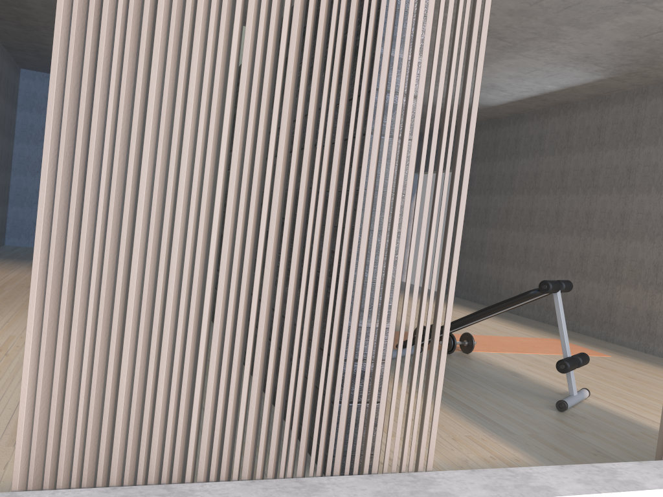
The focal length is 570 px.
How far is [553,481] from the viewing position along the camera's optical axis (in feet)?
5.56

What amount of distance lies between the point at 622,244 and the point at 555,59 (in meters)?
2.13

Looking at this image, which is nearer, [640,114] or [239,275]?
[239,275]

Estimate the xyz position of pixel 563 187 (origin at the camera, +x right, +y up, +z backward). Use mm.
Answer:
(2875, 758, -7111)

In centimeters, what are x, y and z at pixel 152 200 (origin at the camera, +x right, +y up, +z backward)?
(-43, 11, -136)

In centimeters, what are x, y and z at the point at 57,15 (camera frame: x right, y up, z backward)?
(-60, 51, -126)

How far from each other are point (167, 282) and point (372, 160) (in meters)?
0.62

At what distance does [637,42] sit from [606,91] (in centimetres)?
165

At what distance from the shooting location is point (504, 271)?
8034mm

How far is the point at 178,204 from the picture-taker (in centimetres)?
138

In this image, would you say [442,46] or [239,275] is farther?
[442,46]

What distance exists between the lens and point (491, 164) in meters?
8.56

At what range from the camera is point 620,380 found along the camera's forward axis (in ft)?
14.5

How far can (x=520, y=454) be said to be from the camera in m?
2.60

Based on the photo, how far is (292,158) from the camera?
1.47 m

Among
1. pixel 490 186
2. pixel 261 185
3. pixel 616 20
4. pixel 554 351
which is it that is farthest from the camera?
pixel 490 186

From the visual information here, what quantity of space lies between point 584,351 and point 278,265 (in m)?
3.77

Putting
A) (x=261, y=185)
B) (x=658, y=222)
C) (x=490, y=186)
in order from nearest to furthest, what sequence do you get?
(x=261, y=185) → (x=658, y=222) → (x=490, y=186)

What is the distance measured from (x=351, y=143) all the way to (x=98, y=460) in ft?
3.30

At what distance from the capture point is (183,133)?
1.41 metres

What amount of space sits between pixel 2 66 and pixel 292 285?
7936 millimetres

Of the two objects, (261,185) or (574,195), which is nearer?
(261,185)

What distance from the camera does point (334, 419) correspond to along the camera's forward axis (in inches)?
61.8
